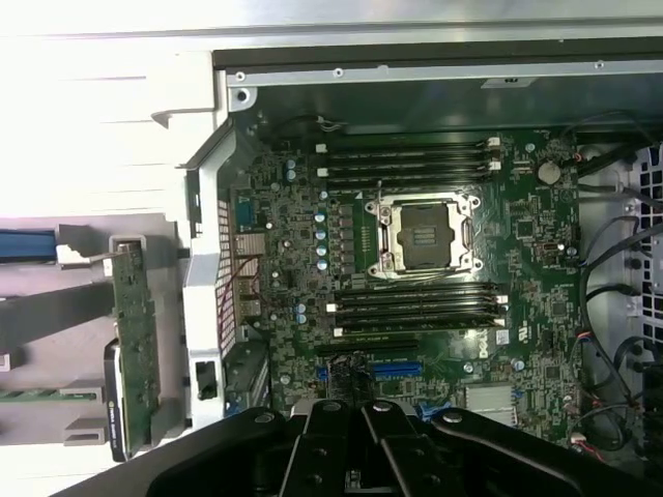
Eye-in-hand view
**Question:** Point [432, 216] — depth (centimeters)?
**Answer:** Maybe 35.8 centimeters.

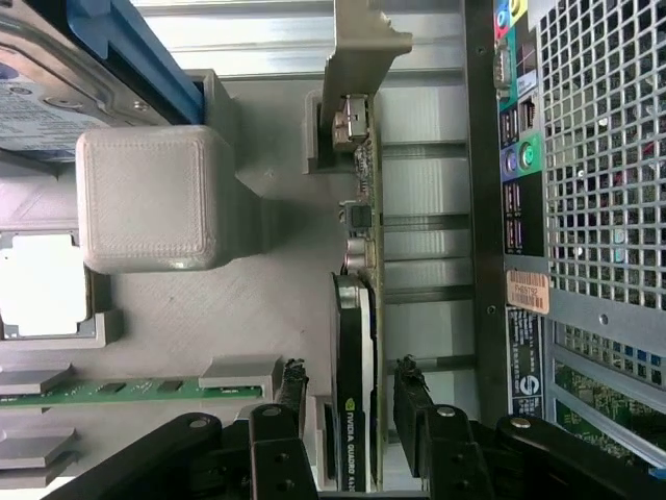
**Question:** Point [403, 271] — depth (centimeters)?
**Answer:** Maybe 22.8 centimeters.

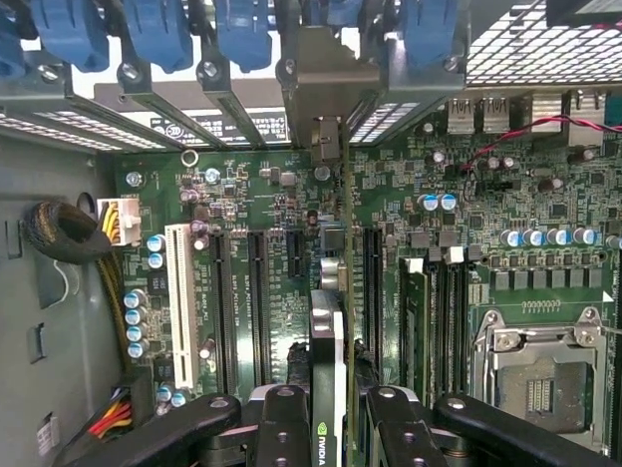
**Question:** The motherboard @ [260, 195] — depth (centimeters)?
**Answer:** Maybe 21.0 centimeters.

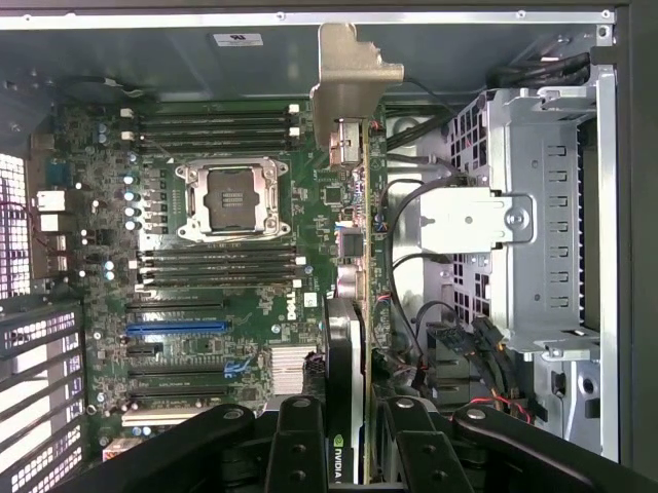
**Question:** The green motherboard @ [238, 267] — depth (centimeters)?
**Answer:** Maybe 37.2 centimeters.

